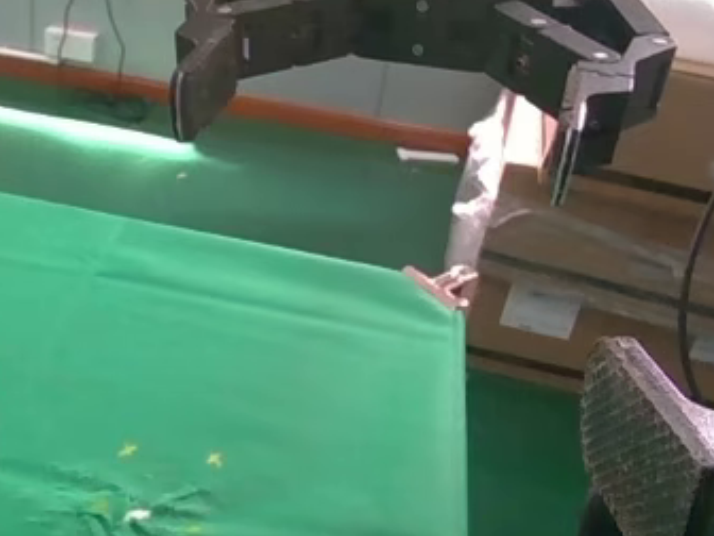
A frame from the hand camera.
(1) Is point (309, 194) at a shallower depth than point (18, 366)? Return a boolean.
Solution: False
(2) Is point (368, 37) at a shallower depth than point (292, 115)? Return a boolean.
Solution: True
(3) Is point (521, 460) at a shallower depth than point (62, 115)? Return a boolean.
Solution: True
(4) Compute the depth of point (311, 41) in camera coordinates.
Solution: Roughly 0.33 meters.
(5) Not the pixel distance, the real one: how far is point (311, 41) from point (521, 460)?
Solution: Roughly 1.58 meters.
